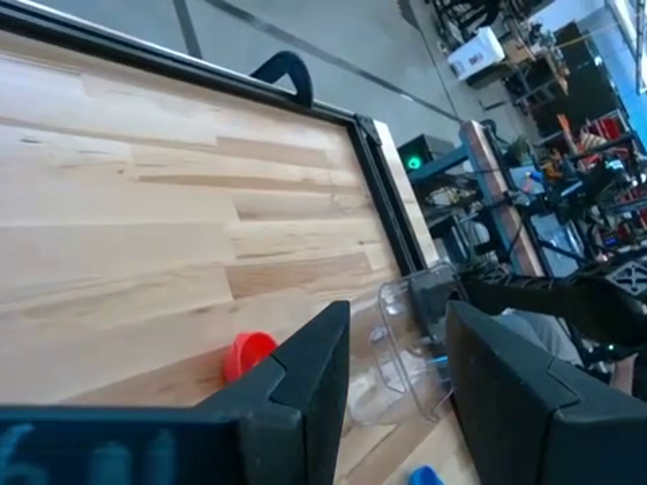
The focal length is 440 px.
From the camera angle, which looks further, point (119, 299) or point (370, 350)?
point (370, 350)

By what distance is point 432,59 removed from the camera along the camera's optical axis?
5031 mm

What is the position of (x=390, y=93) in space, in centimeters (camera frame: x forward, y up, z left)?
(360.7, 124.1, -56.0)

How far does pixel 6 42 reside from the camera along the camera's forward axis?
1.327ft

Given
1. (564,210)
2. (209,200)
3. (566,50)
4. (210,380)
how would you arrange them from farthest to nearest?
(566,50) > (564,210) > (209,200) > (210,380)

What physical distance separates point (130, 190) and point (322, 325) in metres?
0.400

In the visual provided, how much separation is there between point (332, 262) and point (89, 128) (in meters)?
0.339

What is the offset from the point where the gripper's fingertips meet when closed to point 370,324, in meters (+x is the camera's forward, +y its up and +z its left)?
(0.534, -0.100, -0.049)

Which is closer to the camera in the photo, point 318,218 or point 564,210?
point 318,218

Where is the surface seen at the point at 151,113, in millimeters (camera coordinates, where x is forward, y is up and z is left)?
(493, 140, 186)

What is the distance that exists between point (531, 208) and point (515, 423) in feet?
6.172

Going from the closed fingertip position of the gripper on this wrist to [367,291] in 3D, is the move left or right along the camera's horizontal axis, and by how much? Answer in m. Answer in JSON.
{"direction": "right", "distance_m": 0.049}

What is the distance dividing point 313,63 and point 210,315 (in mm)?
2630

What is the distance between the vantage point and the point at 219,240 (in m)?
0.496

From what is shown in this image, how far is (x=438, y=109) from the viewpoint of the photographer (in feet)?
14.838

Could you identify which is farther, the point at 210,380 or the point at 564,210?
the point at 564,210

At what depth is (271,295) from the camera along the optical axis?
0.523 m

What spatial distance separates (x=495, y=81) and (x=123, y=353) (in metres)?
6.121

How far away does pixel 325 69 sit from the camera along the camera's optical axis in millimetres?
2894

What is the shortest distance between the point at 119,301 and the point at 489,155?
164.7 cm

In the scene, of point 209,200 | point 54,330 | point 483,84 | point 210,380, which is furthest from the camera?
point 483,84

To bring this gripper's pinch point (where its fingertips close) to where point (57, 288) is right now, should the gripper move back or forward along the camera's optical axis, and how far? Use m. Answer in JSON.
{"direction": "forward", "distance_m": 0.249}

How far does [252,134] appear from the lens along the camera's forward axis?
61.0cm

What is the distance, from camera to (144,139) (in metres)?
0.474

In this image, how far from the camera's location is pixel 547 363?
69 mm

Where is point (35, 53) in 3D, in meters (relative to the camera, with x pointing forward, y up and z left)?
(0.420, 0.172, 0.260)

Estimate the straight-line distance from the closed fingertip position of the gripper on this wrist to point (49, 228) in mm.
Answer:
356
